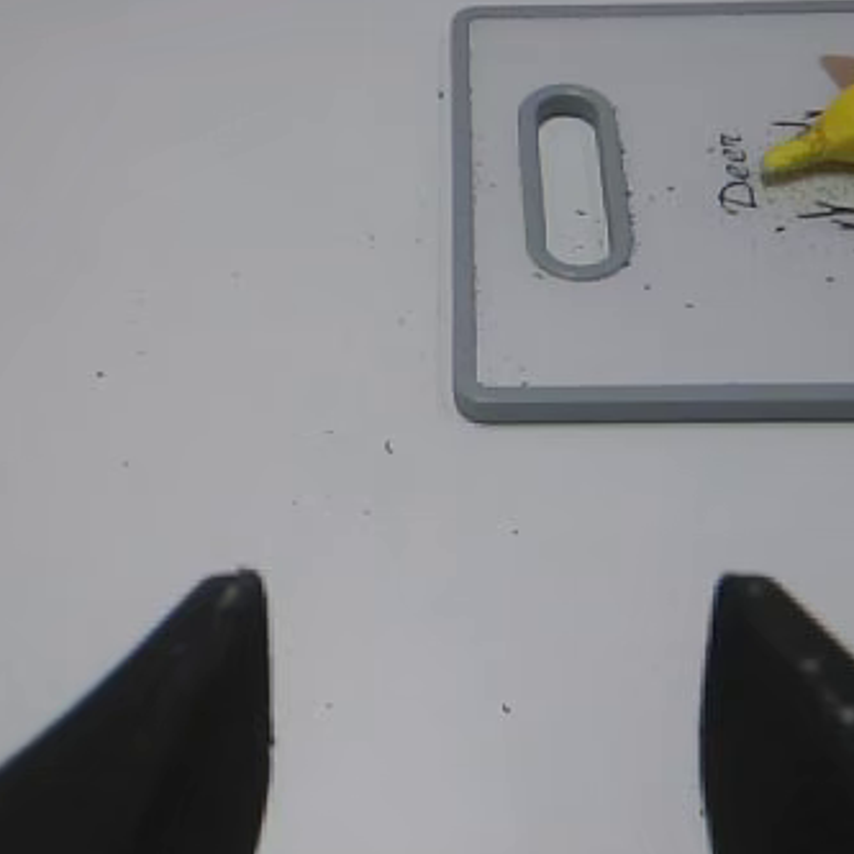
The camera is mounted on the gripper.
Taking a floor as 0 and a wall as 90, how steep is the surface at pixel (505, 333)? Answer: 1 degree.
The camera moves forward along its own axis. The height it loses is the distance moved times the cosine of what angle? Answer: 37 degrees.
